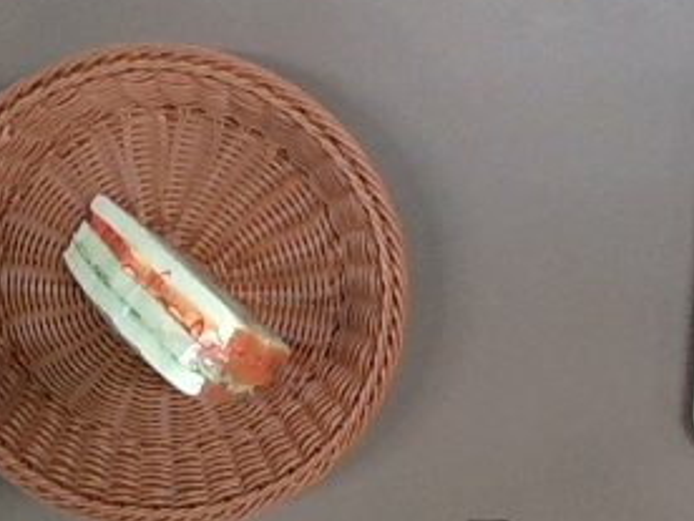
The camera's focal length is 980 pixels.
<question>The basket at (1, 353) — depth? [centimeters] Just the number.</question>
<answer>61.0</answer>
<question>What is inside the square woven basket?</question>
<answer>The woven basket is round rather than square, and it holds a sandwich.</answer>
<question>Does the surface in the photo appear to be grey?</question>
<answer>Yes, it does.</answer>
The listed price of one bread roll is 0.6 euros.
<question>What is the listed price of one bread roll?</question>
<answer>0.6 euros</answer>
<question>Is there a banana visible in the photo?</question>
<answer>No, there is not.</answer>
